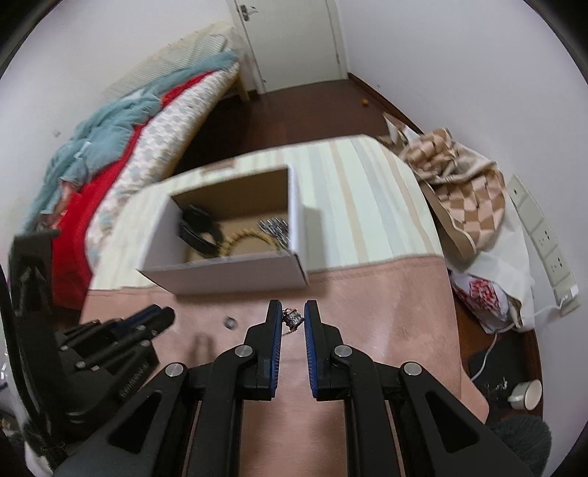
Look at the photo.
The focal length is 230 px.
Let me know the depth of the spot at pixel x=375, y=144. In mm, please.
333 mm
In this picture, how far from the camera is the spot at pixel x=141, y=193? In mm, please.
432 mm
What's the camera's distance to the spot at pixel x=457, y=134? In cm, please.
64.9 cm
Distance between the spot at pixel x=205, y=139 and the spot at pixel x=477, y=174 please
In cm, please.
169.7 cm
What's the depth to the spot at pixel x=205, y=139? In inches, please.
58.7 in
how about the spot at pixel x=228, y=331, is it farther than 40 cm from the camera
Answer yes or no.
no
